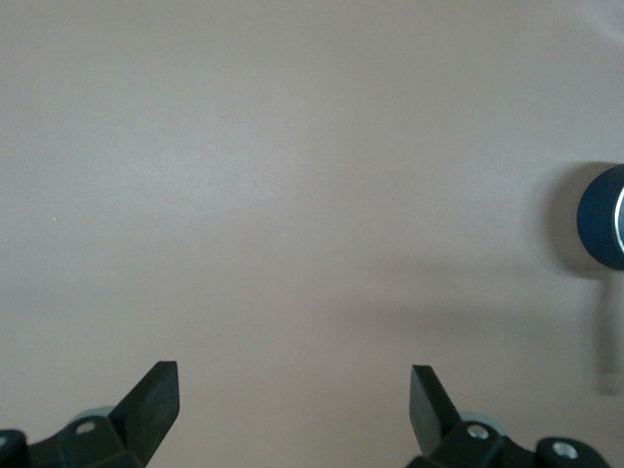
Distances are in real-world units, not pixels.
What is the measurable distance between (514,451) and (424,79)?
1.868ft

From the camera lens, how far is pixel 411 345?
59.2 centimetres

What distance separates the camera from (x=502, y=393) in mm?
590

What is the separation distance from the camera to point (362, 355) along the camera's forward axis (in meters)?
0.595

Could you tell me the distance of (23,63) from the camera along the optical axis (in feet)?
1.953

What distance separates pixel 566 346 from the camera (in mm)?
585

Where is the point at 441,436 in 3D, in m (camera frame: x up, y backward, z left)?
(-0.059, -0.113, -0.038)

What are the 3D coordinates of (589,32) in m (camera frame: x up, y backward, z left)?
(0.298, -0.573, -0.410)

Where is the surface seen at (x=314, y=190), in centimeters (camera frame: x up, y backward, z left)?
(6.4, -59.1, -0.3)

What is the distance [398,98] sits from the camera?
58.4 cm

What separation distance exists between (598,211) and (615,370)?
25.6 centimetres

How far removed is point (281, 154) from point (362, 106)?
14.0cm

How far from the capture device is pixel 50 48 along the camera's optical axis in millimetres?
594

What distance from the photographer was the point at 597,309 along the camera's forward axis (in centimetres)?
58.3

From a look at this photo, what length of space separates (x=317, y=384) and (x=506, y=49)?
576 mm

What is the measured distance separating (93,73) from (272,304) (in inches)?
17.22

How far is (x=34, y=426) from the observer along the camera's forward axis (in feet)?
2.005

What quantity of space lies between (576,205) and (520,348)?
23.2 centimetres
